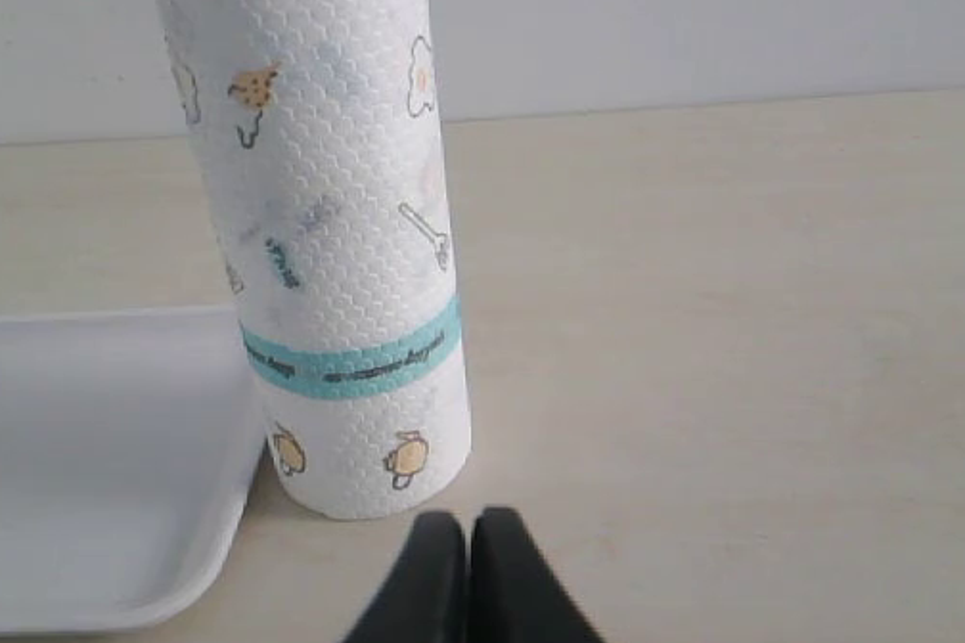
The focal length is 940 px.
**From the wrist camera's view, if the gripper slides left, is it moving toward or away from the paper towel roll seen at (x=295, y=16)?**
toward

**As the camera sees it, are both 'the gripper isn't right of the paper towel roll seen at (x=295, y=16)' and 'the paper towel roll seen at (x=295, y=16) isn't left of the gripper' true?**
no

**To lose sight of the tray seen at (x=62, y=462) as quickly as possible by panning, which way should the camera go, right or left?**
right

